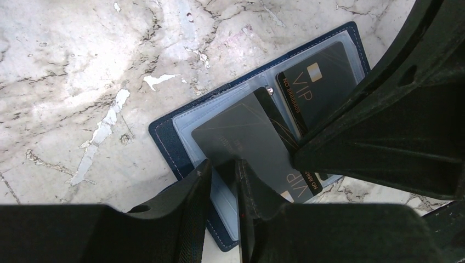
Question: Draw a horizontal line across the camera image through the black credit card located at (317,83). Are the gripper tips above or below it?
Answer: Below

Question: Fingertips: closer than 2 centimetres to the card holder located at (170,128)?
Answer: Nope

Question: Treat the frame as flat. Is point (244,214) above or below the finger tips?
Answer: Below

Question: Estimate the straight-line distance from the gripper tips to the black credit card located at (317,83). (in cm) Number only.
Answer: 8.5

